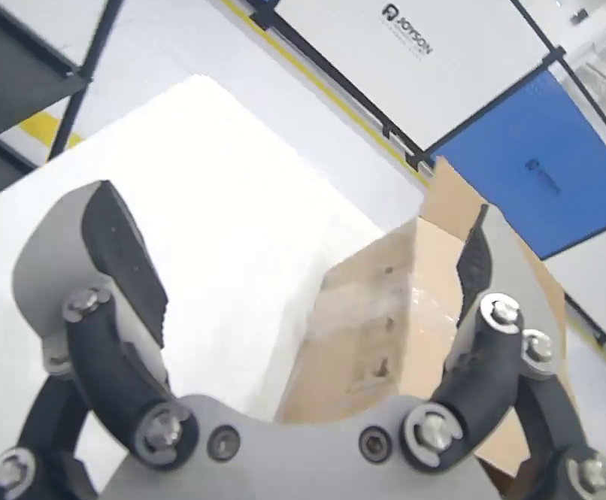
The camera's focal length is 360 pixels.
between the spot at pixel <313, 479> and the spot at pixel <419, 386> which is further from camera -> the spot at pixel <419, 386>
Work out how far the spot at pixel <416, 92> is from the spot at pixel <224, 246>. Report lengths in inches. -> about 91.1 inches
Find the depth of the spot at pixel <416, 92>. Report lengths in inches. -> about 90.5 inches
